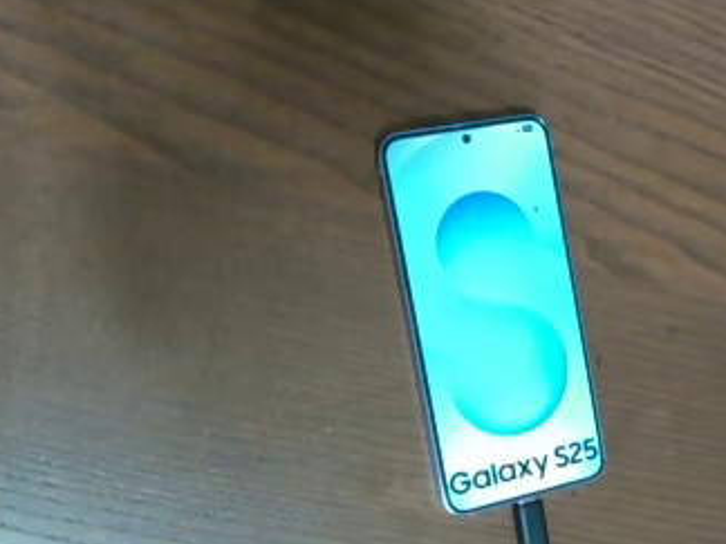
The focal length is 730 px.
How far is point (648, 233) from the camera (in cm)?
30.4
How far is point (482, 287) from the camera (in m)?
0.277
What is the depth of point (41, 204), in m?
0.244
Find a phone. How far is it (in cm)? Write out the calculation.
Pixel: (469, 169)
Edge pixels: (459, 121), (526, 496)
Apparent span = √((526 − 459)² + (496 − 121)²) = 381 px
True span ≈ 14.5 cm
Distance = focal length × true span ÷ apparent span = 730 × 14.5 ÷ 381 = 27.8 cm
